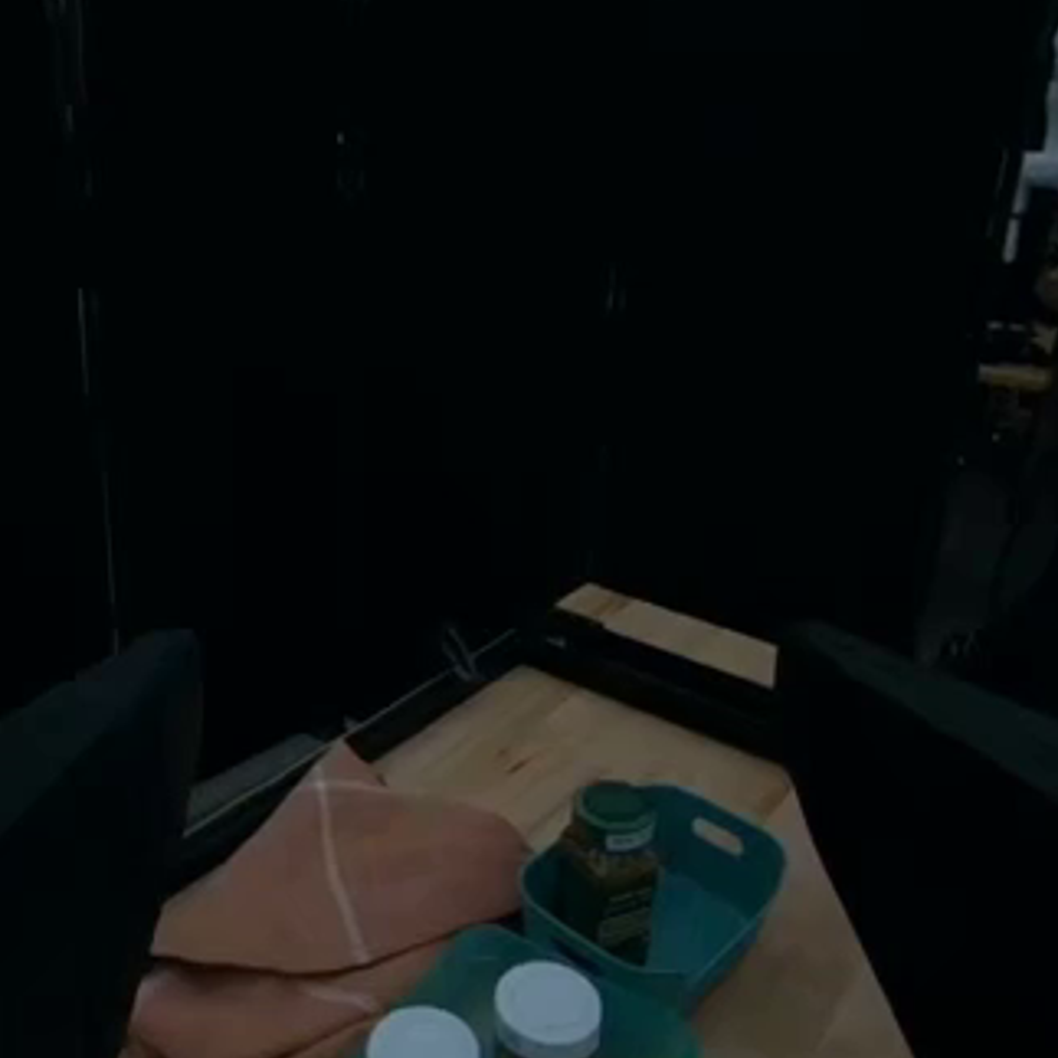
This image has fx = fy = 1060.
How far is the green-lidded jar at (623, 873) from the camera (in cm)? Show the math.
True span ~ 4.9 cm
Opposite edges: (565, 868), (657, 877)
Span in pixels = sqrt((657 - 565)**2 + (877 - 868)**2) = 92 px
Depth = focal length * true span / span in pixels = 1060 * 4.9 / 92 = 56.5 cm
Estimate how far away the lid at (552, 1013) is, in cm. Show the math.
True span ~ 4.4 cm
Opposite edges: (496, 1013), (601, 1013)
Span in pixels = 601 - 496 = 105 px
Depth = focal length * true span / span in pixels = 1060 * 4.4 / 105 = 44.4 cm
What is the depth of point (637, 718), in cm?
85.9
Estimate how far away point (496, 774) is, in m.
0.778
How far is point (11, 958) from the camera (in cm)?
6.7
